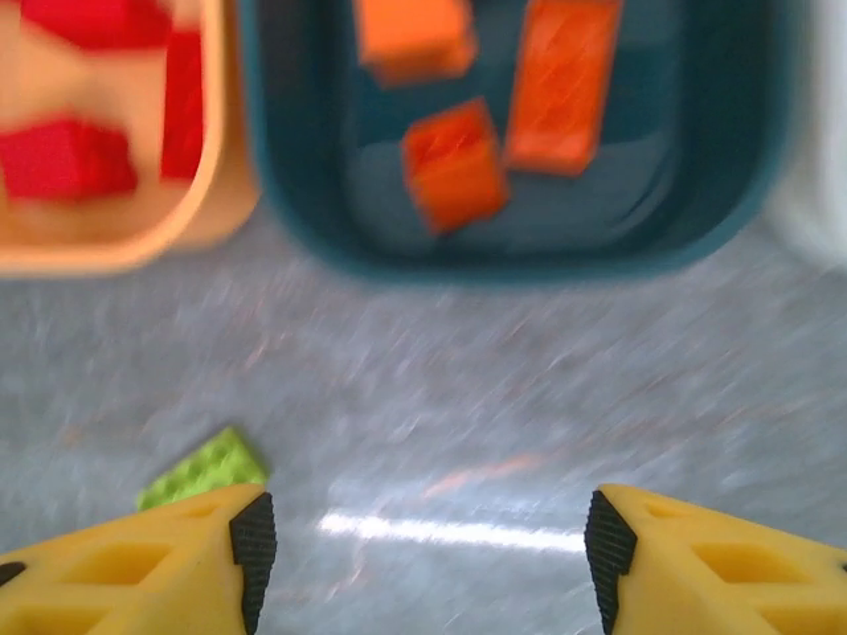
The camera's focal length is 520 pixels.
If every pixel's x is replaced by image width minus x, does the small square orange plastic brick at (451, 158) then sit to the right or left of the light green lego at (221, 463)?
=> Left.
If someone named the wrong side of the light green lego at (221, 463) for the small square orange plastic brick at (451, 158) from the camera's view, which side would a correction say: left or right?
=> Right.
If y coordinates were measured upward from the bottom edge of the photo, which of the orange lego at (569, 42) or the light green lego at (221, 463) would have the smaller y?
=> The light green lego.
